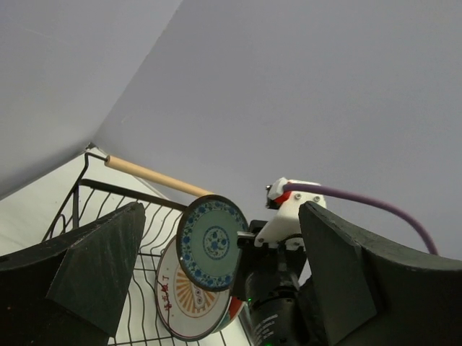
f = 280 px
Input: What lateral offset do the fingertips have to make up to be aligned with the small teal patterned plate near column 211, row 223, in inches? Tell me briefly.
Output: Should be 1.2 inches to the left.
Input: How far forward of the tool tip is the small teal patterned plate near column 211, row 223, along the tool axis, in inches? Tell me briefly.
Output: The small teal patterned plate near column 211, row 223 is 5.9 inches ahead.
